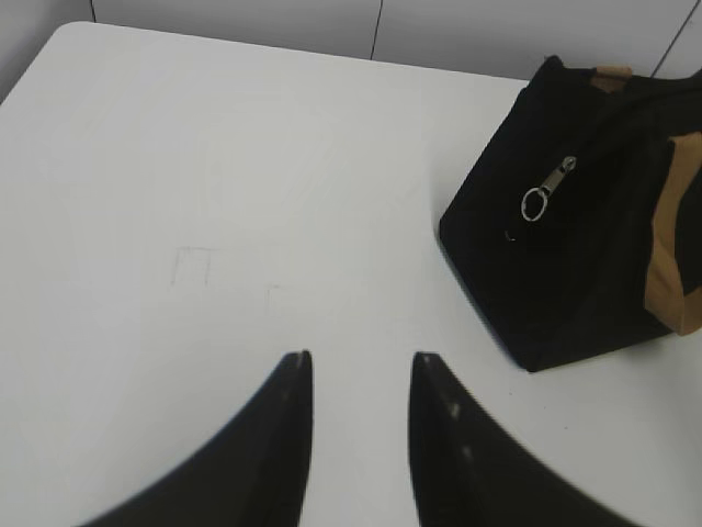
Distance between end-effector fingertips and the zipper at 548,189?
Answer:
~294 mm.
